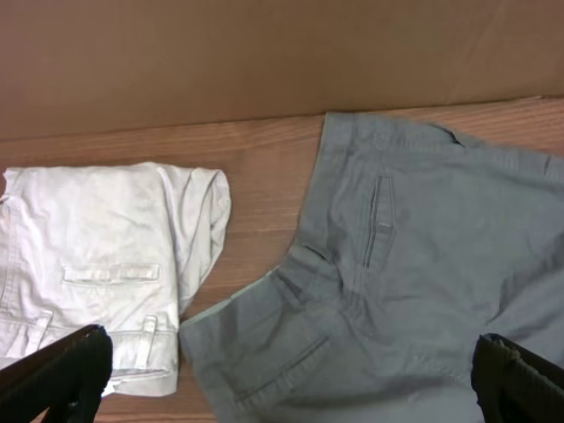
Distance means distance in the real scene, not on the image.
point 202,296 distance from point 362,159 = 10.8 inches
depth at point 241,261 = 19.2 inches
point 202,296 camera depth = 18.9 inches
sensor-to-point 181,169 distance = 19.6 inches
